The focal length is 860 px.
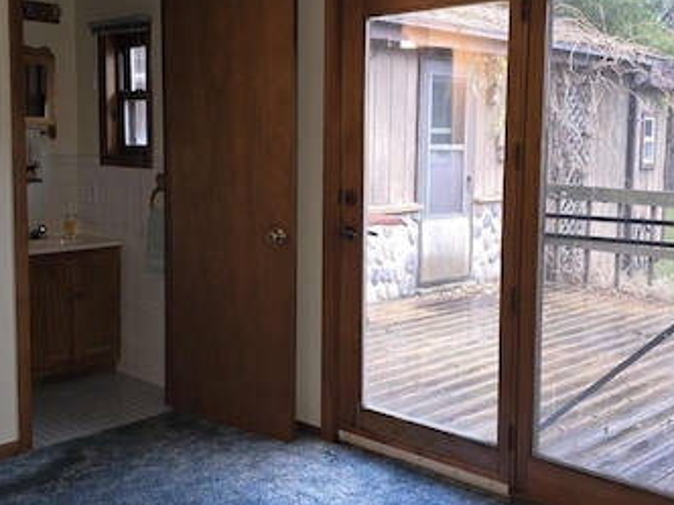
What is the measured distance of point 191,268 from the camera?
4.22 m

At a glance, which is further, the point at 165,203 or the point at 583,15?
the point at 165,203

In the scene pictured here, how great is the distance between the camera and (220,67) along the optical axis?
3951 mm

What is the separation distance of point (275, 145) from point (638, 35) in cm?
159

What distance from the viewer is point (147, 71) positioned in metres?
4.64

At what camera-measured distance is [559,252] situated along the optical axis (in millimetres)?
3133

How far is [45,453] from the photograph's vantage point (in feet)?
12.3

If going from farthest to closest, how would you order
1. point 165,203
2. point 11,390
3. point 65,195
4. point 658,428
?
point 65,195, point 165,203, point 11,390, point 658,428

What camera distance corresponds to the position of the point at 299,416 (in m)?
4.05

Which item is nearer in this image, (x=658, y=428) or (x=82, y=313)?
(x=658, y=428)

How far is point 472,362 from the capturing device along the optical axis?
11.4 feet

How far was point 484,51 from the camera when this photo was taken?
3.28 m

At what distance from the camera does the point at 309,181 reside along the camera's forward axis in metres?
3.87

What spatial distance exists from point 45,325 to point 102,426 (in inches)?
31.8

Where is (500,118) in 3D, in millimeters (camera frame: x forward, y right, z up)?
(3257, 620, 510)

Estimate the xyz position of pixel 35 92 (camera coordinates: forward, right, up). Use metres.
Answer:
(4.91, -1.75, 0.93)

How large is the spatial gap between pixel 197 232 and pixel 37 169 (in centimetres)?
144

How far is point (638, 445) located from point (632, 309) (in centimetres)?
47

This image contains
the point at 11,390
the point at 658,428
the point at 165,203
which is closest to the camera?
the point at 658,428

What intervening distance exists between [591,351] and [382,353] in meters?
0.98

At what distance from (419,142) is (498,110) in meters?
0.40

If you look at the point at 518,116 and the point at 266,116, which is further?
the point at 266,116

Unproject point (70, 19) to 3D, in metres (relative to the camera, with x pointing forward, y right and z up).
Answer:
(5.04, -1.59, 1.39)
